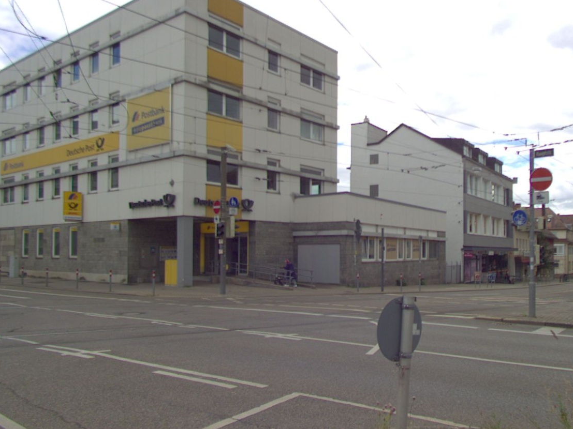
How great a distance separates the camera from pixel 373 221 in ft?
102

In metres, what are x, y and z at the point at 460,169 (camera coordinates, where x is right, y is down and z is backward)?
(15.95, -4.00, -46.06)

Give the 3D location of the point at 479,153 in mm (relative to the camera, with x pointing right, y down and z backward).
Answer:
(20083, -6123, -52359)

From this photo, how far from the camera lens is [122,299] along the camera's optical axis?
69.1 ft

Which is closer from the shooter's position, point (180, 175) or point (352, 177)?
point (180, 175)

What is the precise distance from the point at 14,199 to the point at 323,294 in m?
26.1

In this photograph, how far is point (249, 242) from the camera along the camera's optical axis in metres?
29.2

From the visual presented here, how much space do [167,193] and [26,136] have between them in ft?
58.2

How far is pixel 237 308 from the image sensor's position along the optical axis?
52.5 feet

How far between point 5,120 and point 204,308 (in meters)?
31.8

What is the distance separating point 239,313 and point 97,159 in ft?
66.2

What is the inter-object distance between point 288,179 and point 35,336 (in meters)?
21.8

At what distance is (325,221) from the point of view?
29.7 metres

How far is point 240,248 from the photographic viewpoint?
30.1 metres

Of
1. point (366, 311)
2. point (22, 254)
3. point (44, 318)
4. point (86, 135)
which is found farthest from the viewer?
point (22, 254)

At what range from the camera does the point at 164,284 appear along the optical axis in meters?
26.3

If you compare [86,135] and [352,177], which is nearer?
[86,135]

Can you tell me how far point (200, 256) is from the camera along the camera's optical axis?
31.9m

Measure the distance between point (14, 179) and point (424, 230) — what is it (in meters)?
30.1

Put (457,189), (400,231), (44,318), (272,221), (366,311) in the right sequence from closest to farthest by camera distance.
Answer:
1. (44,318)
2. (366,311)
3. (272,221)
4. (400,231)
5. (457,189)

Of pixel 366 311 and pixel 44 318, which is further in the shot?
pixel 366 311

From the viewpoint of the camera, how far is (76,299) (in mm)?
20788

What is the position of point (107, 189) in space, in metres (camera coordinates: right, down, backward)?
(-9.99, -1.33, -30.29)
